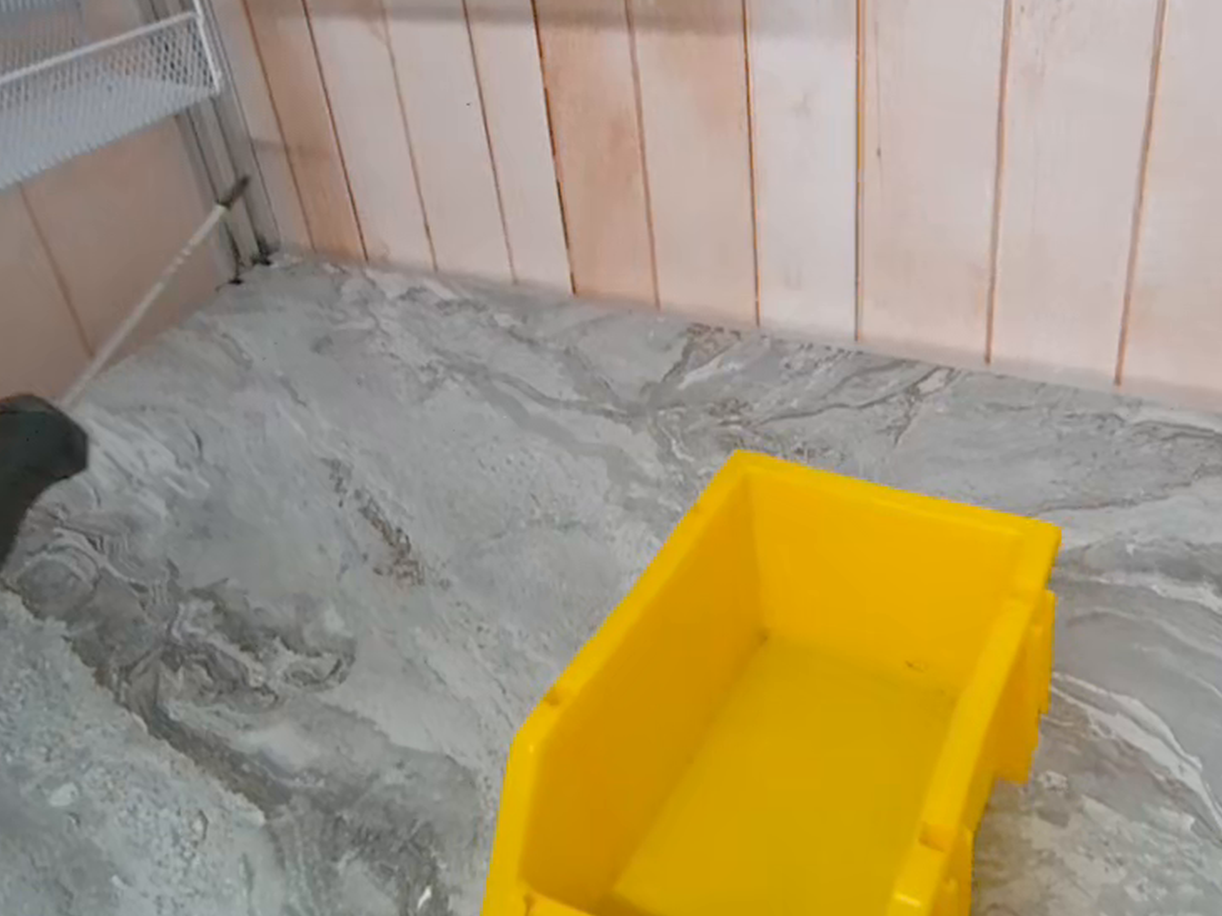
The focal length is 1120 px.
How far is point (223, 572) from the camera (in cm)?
52.2
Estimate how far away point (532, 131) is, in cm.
71.2
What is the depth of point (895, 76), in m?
0.583
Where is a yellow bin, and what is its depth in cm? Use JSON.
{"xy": [773, 732], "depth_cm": 40.7}
